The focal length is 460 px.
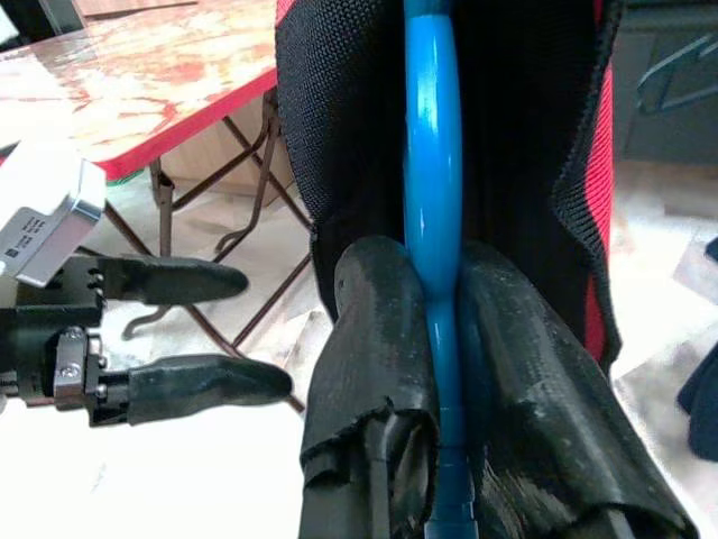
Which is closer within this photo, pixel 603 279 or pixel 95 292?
pixel 603 279

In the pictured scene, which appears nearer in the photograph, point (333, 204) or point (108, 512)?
point (333, 204)

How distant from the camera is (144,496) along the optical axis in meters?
0.862

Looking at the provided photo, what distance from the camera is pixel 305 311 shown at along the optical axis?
1220 mm

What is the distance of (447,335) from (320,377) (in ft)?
0.085

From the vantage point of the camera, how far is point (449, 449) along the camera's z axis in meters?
0.074

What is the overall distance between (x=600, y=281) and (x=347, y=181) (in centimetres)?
6.1

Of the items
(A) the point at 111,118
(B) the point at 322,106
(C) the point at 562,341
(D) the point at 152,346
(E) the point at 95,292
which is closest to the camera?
(C) the point at 562,341

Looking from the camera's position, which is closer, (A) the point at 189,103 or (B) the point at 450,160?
(B) the point at 450,160

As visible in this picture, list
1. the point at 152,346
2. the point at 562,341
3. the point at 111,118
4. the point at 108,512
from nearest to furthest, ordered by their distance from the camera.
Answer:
the point at 562,341
the point at 111,118
the point at 108,512
the point at 152,346

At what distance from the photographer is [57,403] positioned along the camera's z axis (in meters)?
0.175

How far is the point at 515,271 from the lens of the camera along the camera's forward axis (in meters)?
0.078

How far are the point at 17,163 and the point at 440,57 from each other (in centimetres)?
15.0

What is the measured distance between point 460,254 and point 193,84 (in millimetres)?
531

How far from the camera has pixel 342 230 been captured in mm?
117

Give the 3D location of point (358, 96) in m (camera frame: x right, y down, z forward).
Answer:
(-0.001, -0.034, 0.092)

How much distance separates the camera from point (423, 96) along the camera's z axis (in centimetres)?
7.9

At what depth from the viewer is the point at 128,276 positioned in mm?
230

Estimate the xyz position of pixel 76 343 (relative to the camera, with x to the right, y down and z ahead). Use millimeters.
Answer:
(-116, 32, 181)

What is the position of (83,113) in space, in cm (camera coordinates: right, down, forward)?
(-28.9, -15.4, 46.6)

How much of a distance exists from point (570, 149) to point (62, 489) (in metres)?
1.130

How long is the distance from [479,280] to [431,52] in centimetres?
4.1

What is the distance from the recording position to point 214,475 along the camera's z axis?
878 mm
